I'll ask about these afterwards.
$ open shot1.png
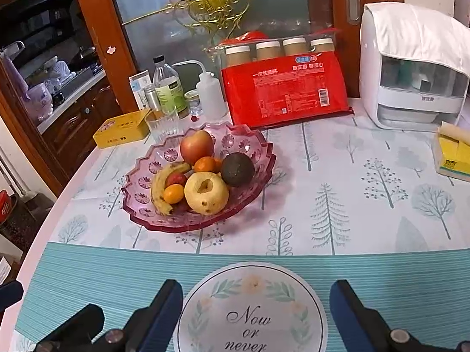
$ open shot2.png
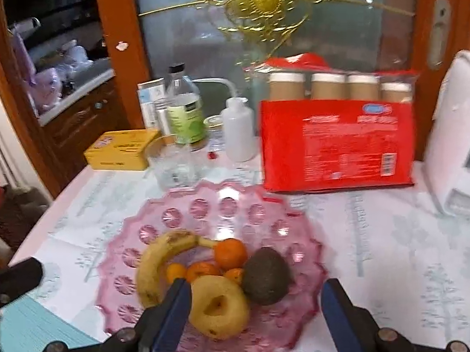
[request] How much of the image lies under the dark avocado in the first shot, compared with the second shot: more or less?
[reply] More
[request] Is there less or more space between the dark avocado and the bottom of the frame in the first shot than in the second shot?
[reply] More
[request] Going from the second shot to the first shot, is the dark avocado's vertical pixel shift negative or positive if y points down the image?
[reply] Negative
